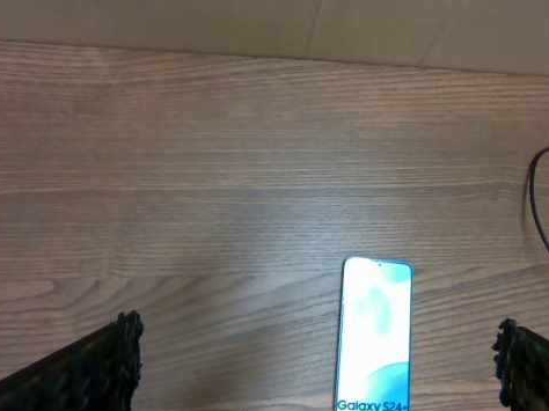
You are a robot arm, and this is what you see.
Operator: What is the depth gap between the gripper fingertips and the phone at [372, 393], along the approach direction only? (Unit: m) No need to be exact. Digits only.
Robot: 0.18
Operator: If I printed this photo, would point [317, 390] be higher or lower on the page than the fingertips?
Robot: lower
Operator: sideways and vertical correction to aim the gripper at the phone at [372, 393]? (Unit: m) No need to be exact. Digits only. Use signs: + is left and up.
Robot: (-0.05, -0.26)
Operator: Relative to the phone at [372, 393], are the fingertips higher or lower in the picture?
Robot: higher
